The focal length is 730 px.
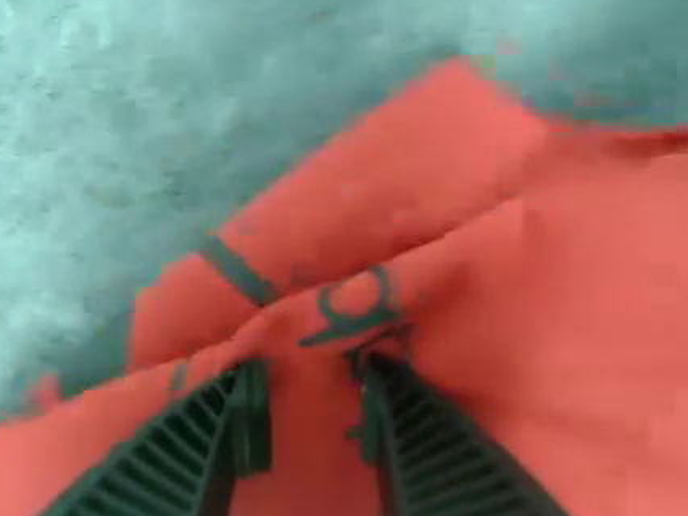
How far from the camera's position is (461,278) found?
0.414 feet

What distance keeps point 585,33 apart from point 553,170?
0.038 meters

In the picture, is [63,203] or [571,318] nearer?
[571,318]

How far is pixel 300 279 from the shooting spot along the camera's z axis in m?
0.132

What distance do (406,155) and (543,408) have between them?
5.0cm

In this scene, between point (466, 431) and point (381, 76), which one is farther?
point (381, 76)

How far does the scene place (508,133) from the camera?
0.128 meters

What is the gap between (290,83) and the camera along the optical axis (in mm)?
147

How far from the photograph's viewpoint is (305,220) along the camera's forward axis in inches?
5.17

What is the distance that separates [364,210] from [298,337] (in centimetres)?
2.6

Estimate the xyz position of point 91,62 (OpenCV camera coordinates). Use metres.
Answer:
(-0.052, -0.040, 0.148)

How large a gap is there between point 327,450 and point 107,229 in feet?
0.204

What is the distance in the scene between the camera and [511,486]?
0.097 metres

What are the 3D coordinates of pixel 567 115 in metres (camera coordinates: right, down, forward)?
(0.044, -0.028, 0.146)

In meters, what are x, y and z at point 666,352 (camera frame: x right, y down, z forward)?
(0.053, 0.016, 0.124)

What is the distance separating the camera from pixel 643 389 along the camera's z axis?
125 mm

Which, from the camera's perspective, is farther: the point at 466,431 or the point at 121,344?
the point at 121,344

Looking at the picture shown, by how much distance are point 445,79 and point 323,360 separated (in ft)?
0.180

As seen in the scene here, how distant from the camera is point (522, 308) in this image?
12.6 centimetres

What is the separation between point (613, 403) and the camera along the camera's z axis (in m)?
0.125

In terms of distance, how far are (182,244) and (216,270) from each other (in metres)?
0.015
